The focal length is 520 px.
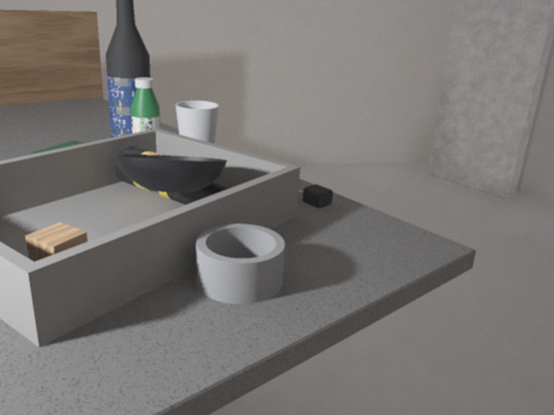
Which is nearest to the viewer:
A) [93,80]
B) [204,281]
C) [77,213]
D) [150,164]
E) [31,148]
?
[204,281]

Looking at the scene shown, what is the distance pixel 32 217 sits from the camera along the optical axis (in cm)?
69.2

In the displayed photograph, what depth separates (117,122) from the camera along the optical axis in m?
0.927

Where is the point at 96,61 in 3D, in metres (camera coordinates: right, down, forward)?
(-0.510, -0.410, 1.445)

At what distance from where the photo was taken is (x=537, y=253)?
8.259 feet

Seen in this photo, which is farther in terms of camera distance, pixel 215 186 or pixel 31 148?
pixel 31 148

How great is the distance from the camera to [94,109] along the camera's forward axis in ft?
4.368

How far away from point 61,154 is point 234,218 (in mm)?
292

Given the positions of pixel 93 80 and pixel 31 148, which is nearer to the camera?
pixel 31 148

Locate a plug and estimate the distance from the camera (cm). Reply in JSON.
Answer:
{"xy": [317, 196], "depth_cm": 77.4}

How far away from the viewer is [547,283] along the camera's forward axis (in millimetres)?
2249

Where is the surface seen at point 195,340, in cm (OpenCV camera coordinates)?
(-7.5, 12.2, 47.2)

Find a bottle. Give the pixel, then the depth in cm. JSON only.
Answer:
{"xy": [124, 64], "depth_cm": 88.6}

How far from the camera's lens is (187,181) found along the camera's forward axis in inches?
24.61

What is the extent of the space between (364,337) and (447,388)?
1.060 feet

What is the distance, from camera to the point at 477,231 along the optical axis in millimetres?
2731

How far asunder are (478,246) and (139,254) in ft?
7.672

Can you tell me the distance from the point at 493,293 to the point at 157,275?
6.307 feet

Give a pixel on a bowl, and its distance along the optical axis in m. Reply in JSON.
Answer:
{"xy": [170, 171], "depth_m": 0.608}

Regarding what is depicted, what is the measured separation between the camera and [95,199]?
0.762 m
